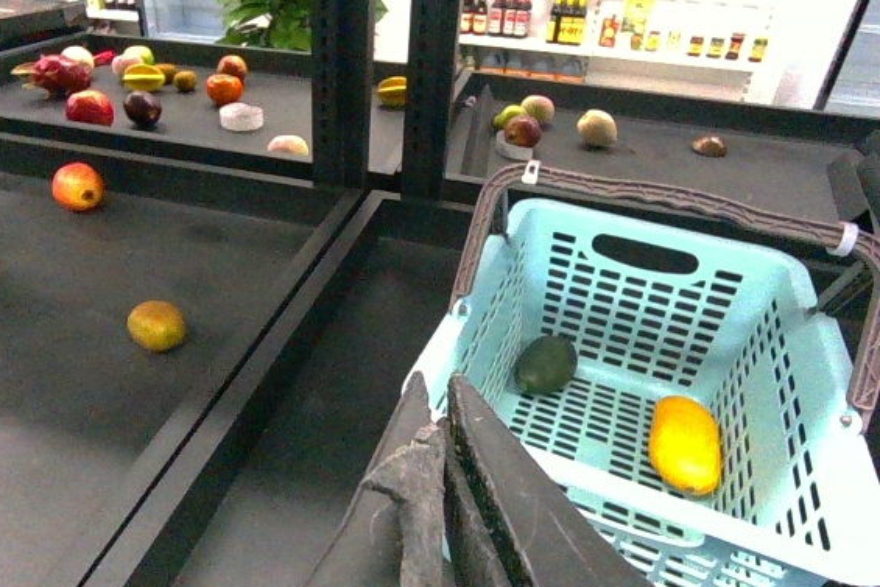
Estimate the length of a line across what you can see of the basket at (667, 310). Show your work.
Physical size ≈ 30.0 cm
Edges: (421, 355), (864, 438)
Size in the image = √((864 − 421)² + (438 − 355)²) = 451 px
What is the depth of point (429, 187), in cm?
99.2
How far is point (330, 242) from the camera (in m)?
0.879
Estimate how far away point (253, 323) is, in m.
0.702
